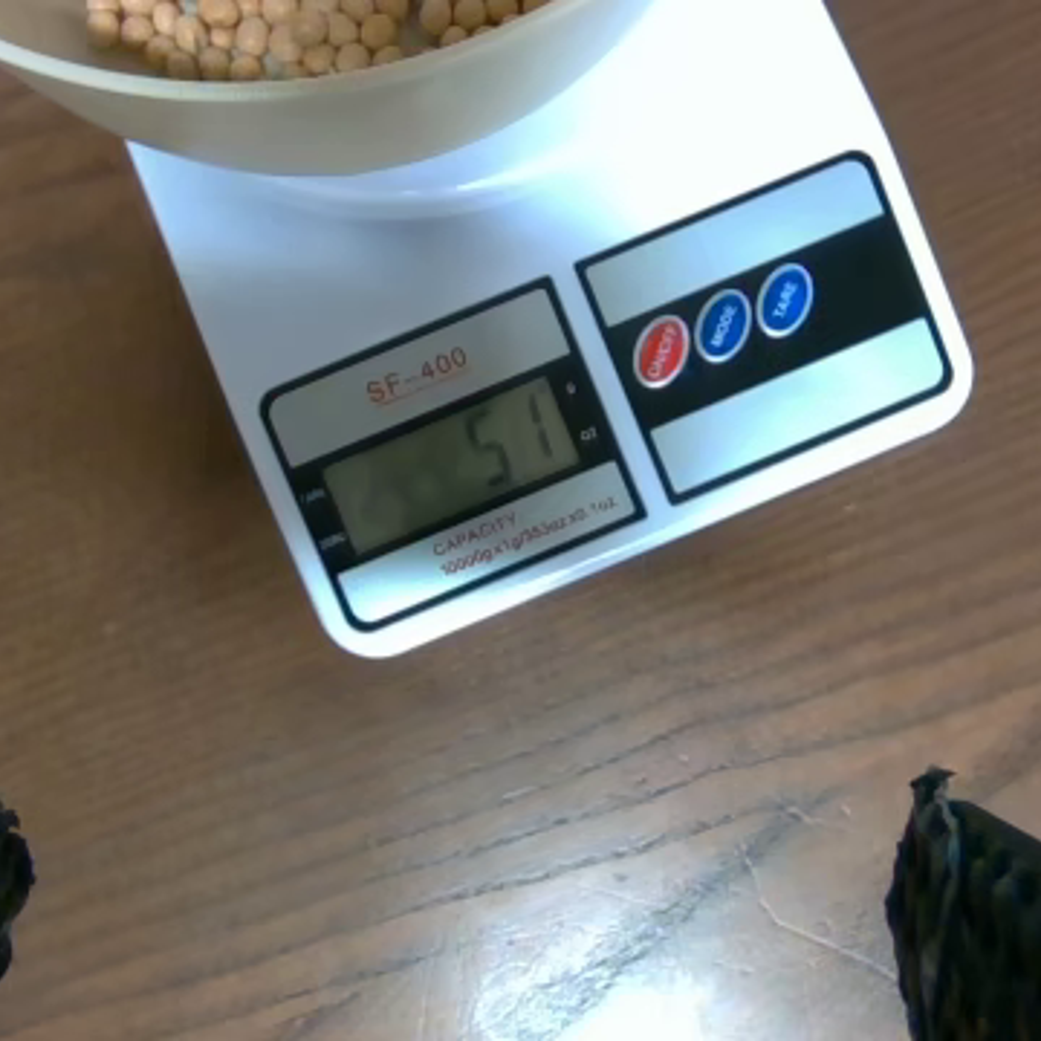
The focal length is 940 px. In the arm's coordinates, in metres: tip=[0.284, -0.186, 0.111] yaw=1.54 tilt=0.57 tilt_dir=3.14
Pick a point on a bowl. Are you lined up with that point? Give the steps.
Bowl: at (383, 117)
Where the gripper would land: (469, 728)
Gap right in the image ≈ -0.012 m
Gap up in the image ≈ 0.094 m
Image right, in the arm's axes = (cos(yaw), sin(yaw)) = (cos(1.54), sin(1.54)) = (0.031, 1.000)
Image up, in the arm's axes = (-sin(yaw), cos(yaw)) = (-1.000, 0.031)
Move = gap right × image right + gap up × image up = -0.012 × (0.031, 1.000) + 0.094 × (-1.000, 0.031) = (-0.094, -0.009) m
New position = tip + move = (0.284, -0.186) + (-0.094, -0.009) = (0.190, -0.195) m
Length of the move = √((-0.094)² + (-0.009)²) = 0.094 m
Lined up (within 0.02 m)? 0.094 ≥ 0.02, so no
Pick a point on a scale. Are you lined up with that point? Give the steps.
Scale: at (576, 331)
Where the gripper would land: (469, 728)
Gap right in the image ≈ 0.022 m
Gap up in the image ≈ 0.085 m
Image right, in the arm's axes = (cos(yaw), sin(yaw)) = (cos(1.54), sin(1.54)) = (0.031, 1.000)
Image up, in the arm's axes = (-sin(yaw), cos(yaw)) = (-1.000, 0.031)
Move = gap right × image right + gap up × image up = 0.022 × (0.031, 1.000) + 0.085 × (-1.000, 0.031) = (-0.084, 0.025) m
New position = tip + move = (0.284, -0.186) + (-0.084, 0.025) = (0.200, -0.161) m
Length of the move = √((-0.084)² + 0.025²) = 0.088 m
Lined up (within 0.02 m)? 0.088 ≥ 0.02, so no
